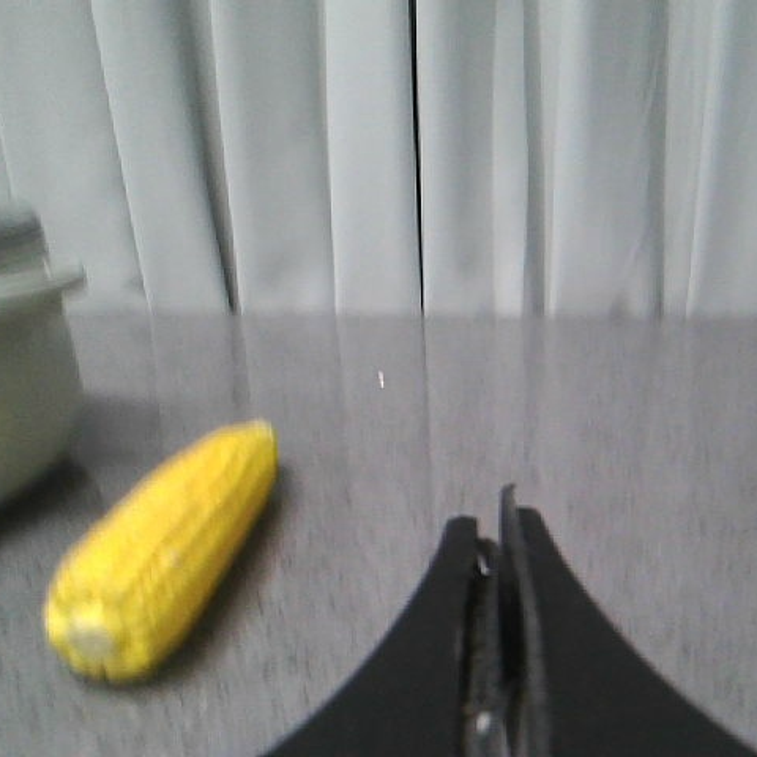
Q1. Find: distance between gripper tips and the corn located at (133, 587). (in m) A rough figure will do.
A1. 0.21

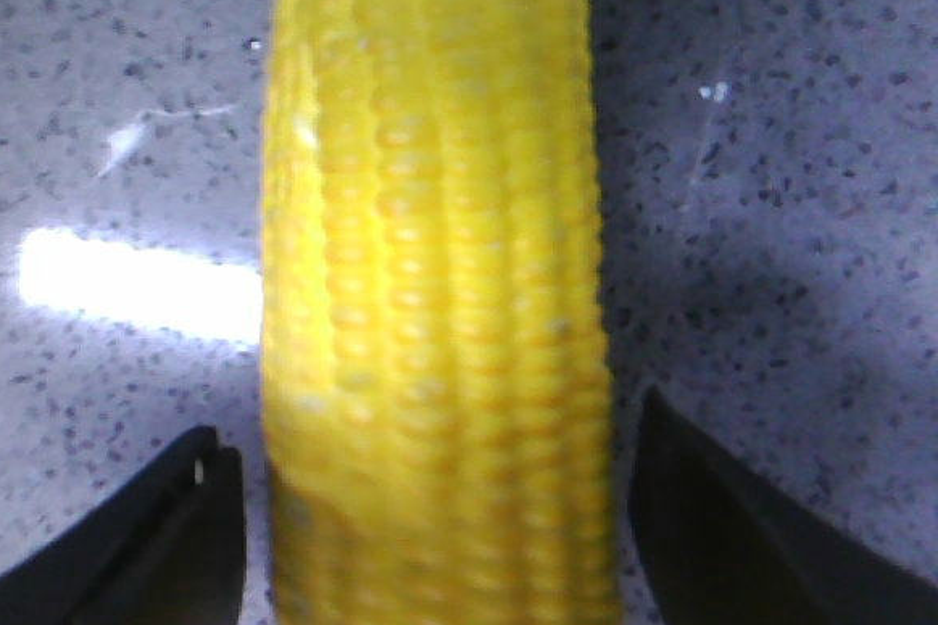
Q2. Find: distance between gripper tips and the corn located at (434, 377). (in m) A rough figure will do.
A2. 0.03

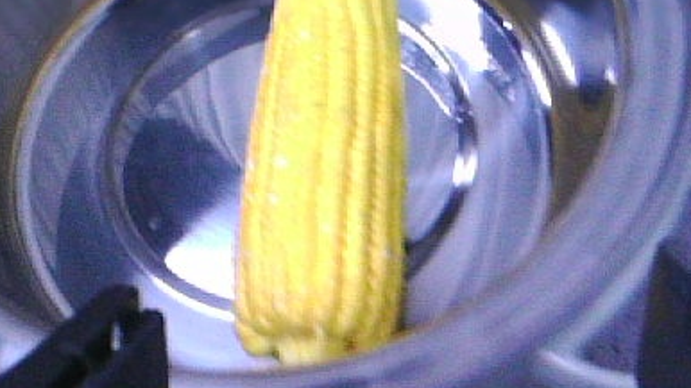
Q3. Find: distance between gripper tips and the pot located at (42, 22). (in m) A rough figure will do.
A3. 0.23

